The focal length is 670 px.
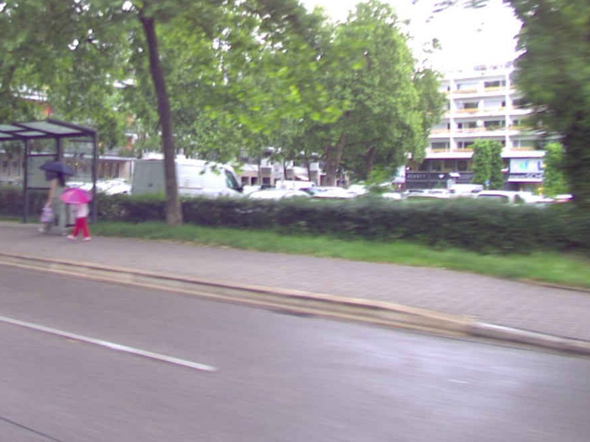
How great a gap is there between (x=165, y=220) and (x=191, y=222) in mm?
1012

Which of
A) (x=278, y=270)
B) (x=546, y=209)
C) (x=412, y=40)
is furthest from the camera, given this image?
(x=412, y=40)

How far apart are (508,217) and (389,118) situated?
171 ft

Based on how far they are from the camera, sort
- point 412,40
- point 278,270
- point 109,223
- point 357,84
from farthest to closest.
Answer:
1. point 412,40
2. point 357,84
3. point 109,223
4. point 278,270

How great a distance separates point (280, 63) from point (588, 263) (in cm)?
916

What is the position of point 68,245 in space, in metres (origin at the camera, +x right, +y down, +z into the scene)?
(-4.69, 0.55, 13.45)

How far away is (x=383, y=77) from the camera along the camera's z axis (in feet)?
204

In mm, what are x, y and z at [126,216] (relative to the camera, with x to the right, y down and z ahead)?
(-4977, -77, 19468)

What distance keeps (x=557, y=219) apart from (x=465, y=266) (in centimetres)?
332

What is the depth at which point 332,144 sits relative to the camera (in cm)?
7306

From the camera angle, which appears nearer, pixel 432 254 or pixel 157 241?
pixel 432 254

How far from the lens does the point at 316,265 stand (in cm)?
1147

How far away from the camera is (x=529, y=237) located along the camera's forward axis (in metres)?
14.0

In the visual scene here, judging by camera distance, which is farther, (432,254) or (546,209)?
(546,209)

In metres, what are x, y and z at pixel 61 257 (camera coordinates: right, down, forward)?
(-4.24, 0.68, 11.74)

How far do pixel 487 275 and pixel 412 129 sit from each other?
5738 centimetres

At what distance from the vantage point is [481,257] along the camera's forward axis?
12231 mm

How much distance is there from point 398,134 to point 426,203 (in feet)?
171

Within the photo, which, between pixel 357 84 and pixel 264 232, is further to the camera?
pixel 357 84

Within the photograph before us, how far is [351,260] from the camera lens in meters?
12.2

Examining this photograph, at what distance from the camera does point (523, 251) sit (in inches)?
551

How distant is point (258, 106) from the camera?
19.0 metres

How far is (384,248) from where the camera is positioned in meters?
13.4
